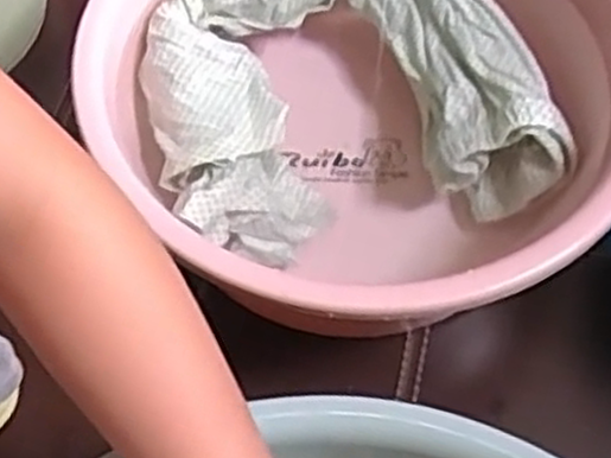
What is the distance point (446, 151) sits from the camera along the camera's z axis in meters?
0.566

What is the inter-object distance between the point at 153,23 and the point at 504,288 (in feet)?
0.943

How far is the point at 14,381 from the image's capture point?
566mm

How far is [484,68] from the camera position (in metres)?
0.589

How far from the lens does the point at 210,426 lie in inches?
13.29

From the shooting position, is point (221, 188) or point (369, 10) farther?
point (369, 10)

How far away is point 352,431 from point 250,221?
157 millimetres

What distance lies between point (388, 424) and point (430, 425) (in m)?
0.019

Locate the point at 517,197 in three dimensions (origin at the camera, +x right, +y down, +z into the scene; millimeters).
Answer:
(131, -19, 570)

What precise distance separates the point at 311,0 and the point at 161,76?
0.122 m

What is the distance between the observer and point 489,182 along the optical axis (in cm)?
58.0

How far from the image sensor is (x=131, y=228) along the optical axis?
0.320m

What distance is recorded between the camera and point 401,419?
43.3cm

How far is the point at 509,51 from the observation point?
1.953ft

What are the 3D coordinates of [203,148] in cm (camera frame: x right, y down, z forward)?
(-6.2, -4.9, 54.5)

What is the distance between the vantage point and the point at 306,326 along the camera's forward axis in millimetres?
602

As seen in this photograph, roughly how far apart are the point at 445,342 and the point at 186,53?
1.009ft

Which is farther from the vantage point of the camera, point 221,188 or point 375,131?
point 375,131

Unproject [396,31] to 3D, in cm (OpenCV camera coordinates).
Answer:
(6.2, -13.5, 62.4)

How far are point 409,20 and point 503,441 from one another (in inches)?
12.31
